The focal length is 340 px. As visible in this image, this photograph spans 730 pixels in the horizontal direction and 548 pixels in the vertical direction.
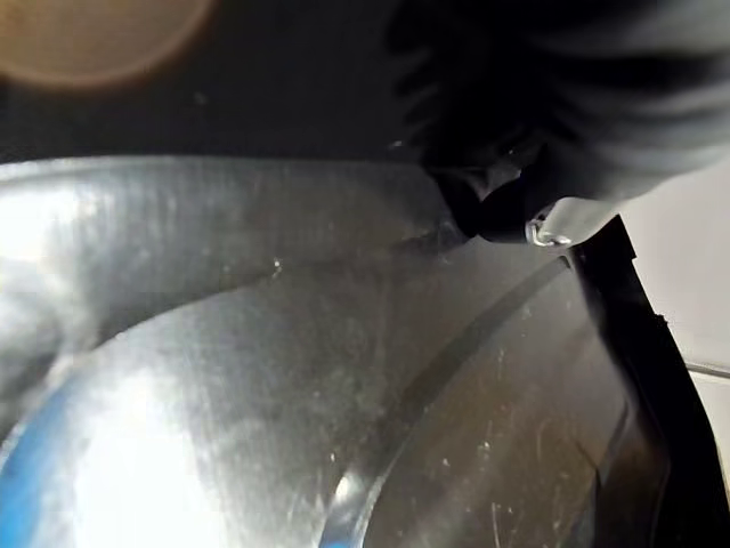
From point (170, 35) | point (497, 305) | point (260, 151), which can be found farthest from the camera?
point (497, 305)

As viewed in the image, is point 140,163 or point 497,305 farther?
point 497,305

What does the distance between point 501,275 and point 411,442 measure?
0.071 meters

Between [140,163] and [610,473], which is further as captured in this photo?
[610,473]

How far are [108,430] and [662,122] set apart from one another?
11.1cm

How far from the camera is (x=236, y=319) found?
7.5 centimetres

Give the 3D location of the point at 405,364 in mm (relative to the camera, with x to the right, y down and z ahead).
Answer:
(9, 23, 100)

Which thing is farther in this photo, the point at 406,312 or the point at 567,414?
the point at 567,414

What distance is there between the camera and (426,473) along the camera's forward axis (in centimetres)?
9.7

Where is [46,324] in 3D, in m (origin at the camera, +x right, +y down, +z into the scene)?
(-0.058, 0.007, 0.060)

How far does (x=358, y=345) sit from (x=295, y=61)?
74 mm

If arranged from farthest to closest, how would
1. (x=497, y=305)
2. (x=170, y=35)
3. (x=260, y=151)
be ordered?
(x=497, y=305)
(x=260, y=151)
(x=170, y=35)

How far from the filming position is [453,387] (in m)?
0.108

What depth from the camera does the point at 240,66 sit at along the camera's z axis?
8.0cm

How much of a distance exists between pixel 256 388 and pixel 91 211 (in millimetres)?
50

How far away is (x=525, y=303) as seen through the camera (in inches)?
5.45

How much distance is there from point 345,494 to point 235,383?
37mm

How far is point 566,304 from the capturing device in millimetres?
157

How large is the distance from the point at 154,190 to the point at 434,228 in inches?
3.07

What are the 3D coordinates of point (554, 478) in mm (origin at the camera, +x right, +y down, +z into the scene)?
(77, 83, 147)

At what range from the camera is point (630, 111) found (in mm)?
65

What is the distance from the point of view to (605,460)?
0.544 ft

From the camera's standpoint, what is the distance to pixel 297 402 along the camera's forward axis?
7.8 cm
